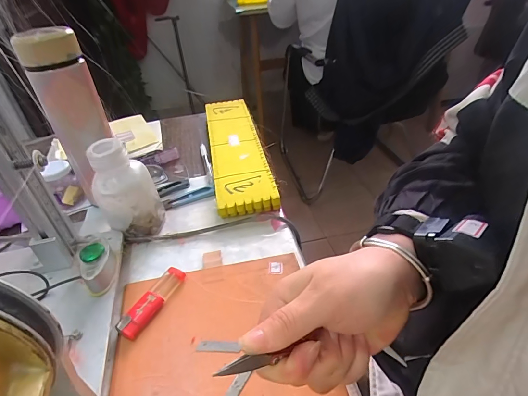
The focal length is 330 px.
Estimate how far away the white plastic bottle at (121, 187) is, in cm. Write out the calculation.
Endpoints: (100, 139), (144, 236)
Real size ≈ 12.7 cm
Size in the image = √((144 − 100)² + (236 − 139)²) = 107 px
Depth = focal length × real size / size in the image = 330 × 12.7 / 107 = 39.2 cm
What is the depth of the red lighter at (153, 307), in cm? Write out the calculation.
Endpoints: (180, 270), (122, 335)
Real size ≈ 8.7 cm
Size in the image = √((180 − 122)² + (335 − 270)²) = 87 px
Depth = focal length × real size / size in the image = 330 × 8.7 / 87 = 33.0 cm
